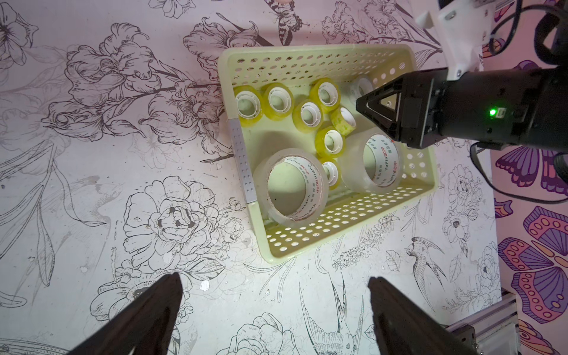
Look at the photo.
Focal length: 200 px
Getting the fingertips onto the yellow tape roll @ <279, 96> requires moving 7 mm right, 50 mm up and 251 mm forward.
I need to move sideways to line up with the wide whitish tape roll @ <293, 157>, and the move is 24 mm right.
The wide whitish tape roll @ <293, 157> sits 263 mm from the camera.
